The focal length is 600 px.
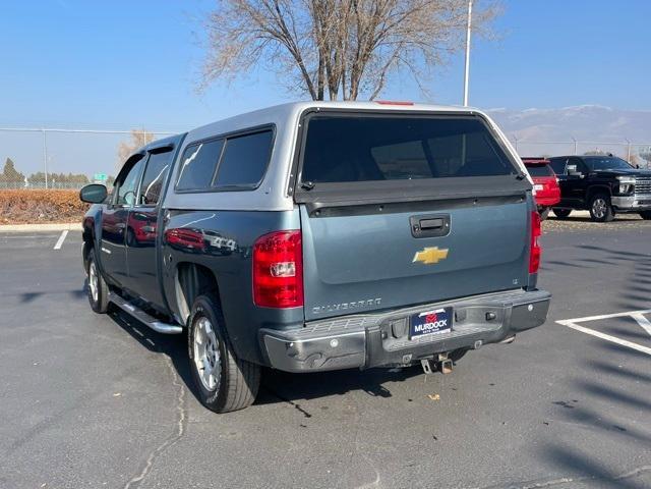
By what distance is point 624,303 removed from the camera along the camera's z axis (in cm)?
714

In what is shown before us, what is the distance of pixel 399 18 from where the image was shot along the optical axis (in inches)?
622

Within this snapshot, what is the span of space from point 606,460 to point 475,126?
7.76ft

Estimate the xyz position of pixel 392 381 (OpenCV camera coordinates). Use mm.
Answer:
(521, 1070, 4711)

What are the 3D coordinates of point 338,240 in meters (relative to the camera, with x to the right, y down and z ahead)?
(0.07, -0.02, 3.45)

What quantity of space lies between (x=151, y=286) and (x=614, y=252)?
9.31 m

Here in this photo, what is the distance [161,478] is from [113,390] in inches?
60.3

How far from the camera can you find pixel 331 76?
16.4 metres

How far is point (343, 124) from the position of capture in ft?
12.7

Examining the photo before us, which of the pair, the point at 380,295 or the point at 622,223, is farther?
the point at 622,223

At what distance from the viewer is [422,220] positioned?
3697 millimetres

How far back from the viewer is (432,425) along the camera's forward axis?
12.7ft

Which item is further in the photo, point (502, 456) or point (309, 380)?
point (309, 380)

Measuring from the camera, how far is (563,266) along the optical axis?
9844mm

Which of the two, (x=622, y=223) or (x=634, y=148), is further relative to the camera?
(x=634, y=148)

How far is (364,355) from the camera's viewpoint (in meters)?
3.42

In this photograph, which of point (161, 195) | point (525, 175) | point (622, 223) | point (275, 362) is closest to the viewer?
point (275, 362)

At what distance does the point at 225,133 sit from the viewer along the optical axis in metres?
4.36

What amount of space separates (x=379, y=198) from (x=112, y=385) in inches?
105

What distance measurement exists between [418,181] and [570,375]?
85.8 inches

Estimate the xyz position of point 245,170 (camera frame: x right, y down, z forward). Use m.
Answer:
(-0.52, -0.48, 3.95)

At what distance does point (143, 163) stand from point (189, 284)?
1804 millimetres

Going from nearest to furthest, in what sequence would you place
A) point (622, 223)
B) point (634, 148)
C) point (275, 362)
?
1. point (275, 362)
2. point (622, 223)
3. point (634, 148)
